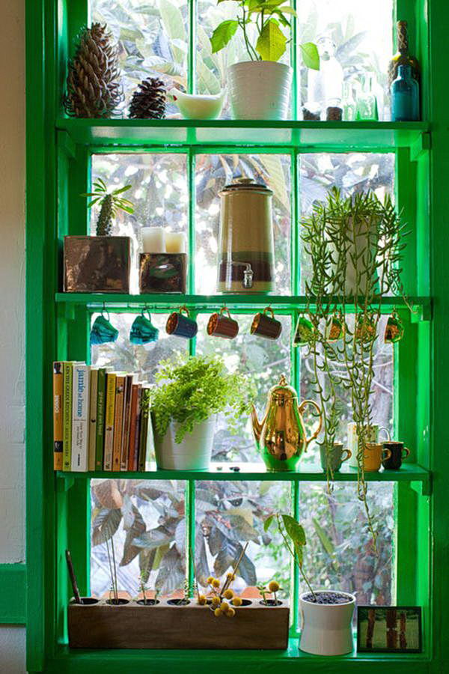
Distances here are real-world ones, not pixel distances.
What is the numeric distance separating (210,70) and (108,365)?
837mm

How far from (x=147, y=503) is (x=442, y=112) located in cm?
125

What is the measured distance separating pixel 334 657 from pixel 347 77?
1493 mm

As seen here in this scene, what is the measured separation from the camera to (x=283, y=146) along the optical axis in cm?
222

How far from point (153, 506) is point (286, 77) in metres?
1.17

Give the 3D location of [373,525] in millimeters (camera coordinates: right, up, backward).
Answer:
(402, -507, -2234)

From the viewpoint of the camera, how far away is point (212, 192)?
2250 mm

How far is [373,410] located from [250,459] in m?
0.35

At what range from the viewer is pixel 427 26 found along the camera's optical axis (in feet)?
6.63

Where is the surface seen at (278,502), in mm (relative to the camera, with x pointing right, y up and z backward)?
(146, -445, -2238)

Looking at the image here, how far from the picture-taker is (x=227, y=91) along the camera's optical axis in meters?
2.08

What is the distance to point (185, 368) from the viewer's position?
2.06 meters

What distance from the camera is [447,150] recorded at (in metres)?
1.97

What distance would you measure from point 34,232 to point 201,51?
27.6 inches

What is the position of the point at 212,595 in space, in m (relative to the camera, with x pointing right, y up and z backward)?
(-0.03, -0.65, -2.10)

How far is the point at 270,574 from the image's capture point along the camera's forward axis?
2230 millimetres

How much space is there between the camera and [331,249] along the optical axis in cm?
202

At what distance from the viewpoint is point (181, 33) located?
224cm
